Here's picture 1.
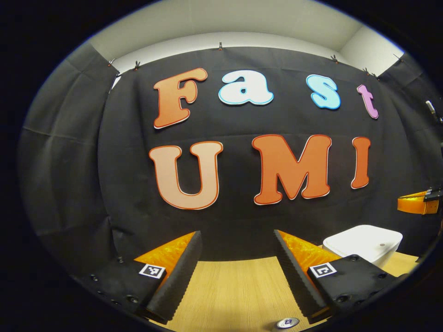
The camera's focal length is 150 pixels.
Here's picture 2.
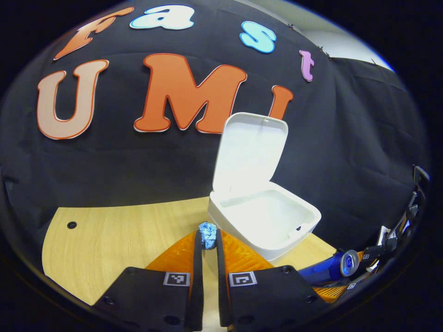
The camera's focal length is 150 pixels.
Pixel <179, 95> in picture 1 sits twenty-one inches from the camera.
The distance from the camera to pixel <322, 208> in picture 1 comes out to nineteen inches.
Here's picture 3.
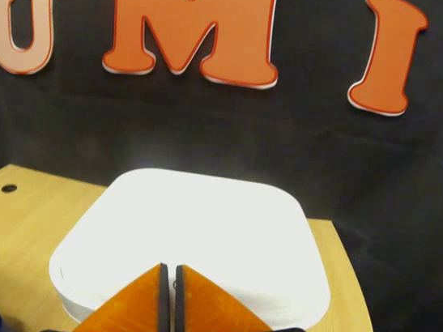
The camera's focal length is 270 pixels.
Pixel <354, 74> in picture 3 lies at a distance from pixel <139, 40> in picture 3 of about sixteen inches.
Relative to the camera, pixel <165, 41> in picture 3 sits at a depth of sixteen inches.
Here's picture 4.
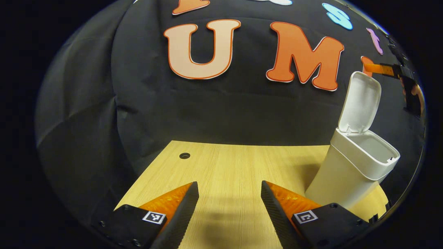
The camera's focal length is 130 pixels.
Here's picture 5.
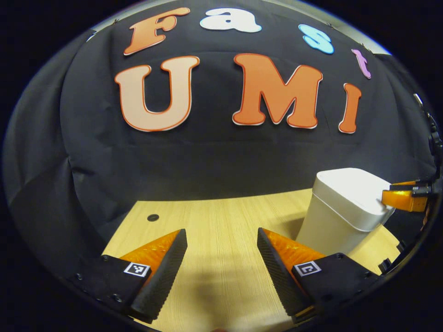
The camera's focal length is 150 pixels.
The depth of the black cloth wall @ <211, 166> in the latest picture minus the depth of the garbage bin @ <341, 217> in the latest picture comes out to fourteen inches.
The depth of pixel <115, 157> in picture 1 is twenty inches.
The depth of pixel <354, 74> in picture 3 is sixteen inches.
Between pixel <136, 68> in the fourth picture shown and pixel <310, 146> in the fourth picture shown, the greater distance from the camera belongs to pixel <310, 146> in the fourth picture shown.
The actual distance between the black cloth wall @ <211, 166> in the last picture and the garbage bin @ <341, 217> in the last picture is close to eighteen inches.
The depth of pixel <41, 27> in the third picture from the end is sixteen inches.
